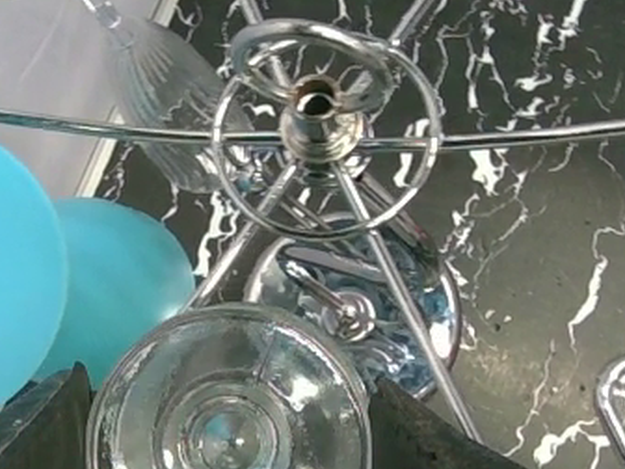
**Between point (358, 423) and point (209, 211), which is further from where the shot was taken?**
I think point (209, 211).

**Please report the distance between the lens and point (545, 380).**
Close to 473 mm.

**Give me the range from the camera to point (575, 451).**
Approximately 461 mm.

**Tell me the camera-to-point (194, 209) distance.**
Somewhere near 520 mm.

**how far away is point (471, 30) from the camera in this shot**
539 mm or so.

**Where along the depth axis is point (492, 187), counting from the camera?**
509 mm, roughly.

